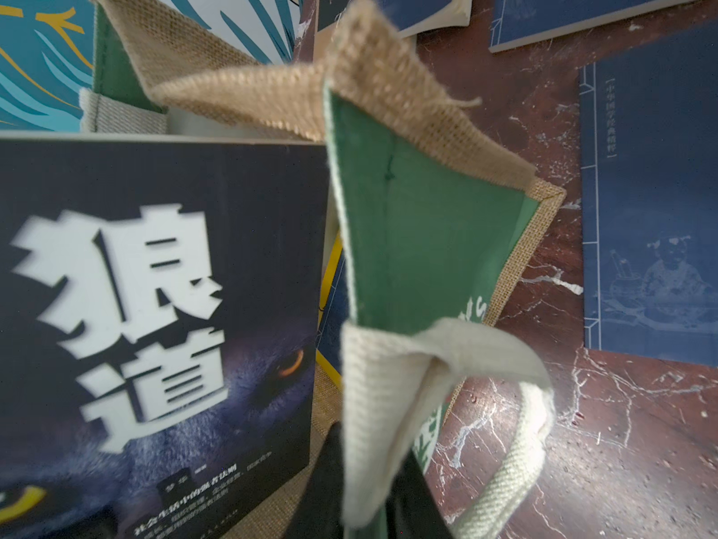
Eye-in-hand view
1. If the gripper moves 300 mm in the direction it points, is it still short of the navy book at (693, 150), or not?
no
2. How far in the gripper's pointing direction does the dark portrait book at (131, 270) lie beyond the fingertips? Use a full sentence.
Counting only the direction the gripper points, the dark portrait book at (131, 270) is ahead of the jaw tips by 2.3 cm.
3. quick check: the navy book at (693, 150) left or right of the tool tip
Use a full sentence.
In this image, the navy book at (693, 150) sits on the gripper's right.
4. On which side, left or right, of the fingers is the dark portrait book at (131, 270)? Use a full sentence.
Aligning the TCP with the dark portrait book at (131, 270) requires a shift to the left.
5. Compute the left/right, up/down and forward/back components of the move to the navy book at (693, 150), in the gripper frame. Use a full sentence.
It's 19.3 cm right, 6.5 cm up and 12.6 cm forward in the gripper's frame.
